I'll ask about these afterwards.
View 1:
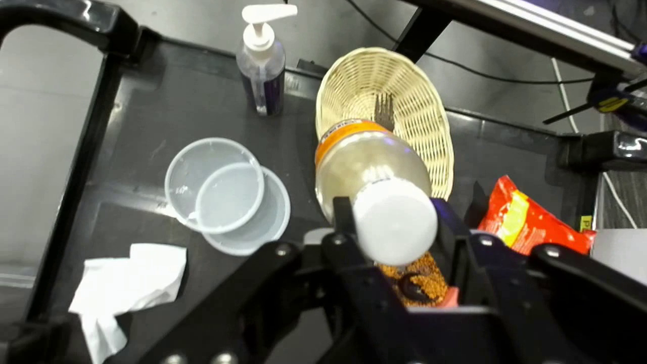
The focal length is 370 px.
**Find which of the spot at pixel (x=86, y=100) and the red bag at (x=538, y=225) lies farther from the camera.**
the spot at pixel (x=86, y=100)

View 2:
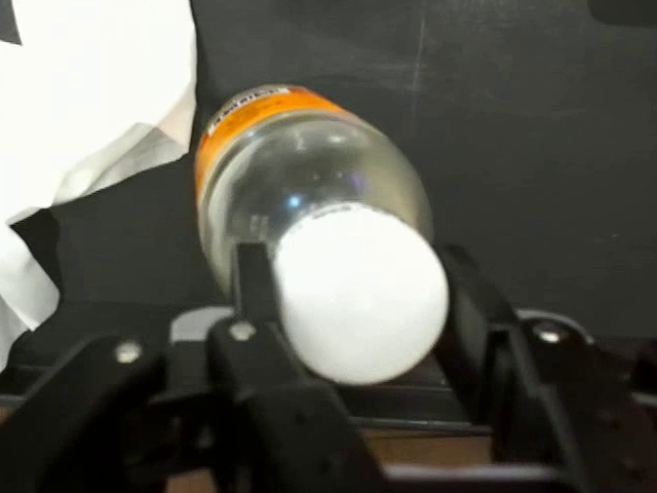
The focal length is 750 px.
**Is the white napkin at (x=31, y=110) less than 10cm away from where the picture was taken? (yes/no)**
no

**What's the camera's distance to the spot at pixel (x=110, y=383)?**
10.7cm

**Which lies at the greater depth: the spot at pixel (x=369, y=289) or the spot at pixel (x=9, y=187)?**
the spot at pixel (x=9, y=187)

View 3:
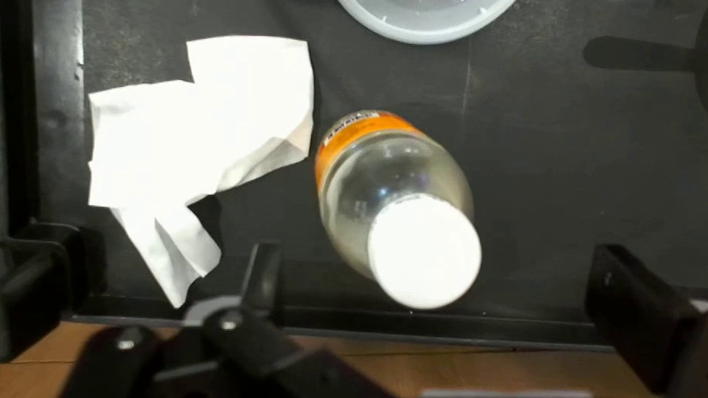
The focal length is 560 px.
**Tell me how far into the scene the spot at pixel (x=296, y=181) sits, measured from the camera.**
31.8cm

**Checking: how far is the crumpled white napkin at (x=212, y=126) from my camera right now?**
28.9cm

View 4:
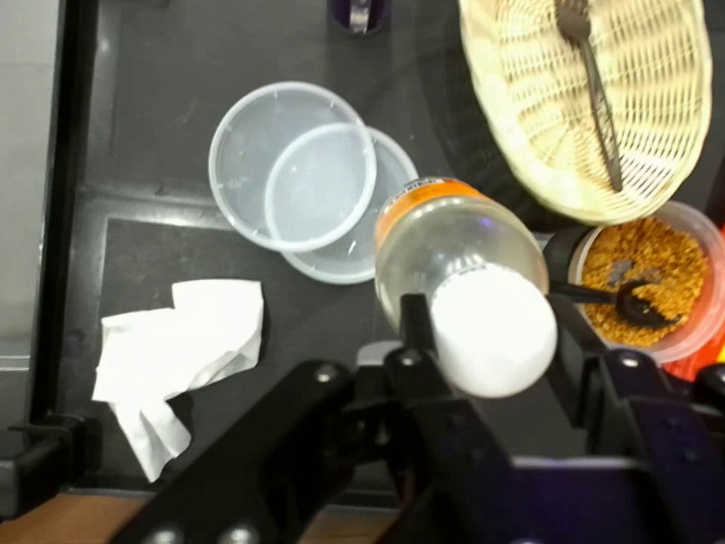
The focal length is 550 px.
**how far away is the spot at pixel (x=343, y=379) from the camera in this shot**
11.8cm

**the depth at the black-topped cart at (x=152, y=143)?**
41.8cm

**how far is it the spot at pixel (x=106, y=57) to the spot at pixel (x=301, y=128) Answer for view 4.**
15.0cm

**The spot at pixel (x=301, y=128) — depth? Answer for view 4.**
41.4cm

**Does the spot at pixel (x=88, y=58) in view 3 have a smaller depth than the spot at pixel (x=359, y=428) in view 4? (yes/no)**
no

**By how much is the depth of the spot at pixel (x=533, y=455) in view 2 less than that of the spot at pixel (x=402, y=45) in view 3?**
18.5cm

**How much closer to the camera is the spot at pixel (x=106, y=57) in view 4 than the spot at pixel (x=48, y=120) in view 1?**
86.0cm

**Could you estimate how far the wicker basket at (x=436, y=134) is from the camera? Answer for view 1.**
46.9cm

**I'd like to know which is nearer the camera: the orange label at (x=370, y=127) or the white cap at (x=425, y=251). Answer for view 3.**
the white cap

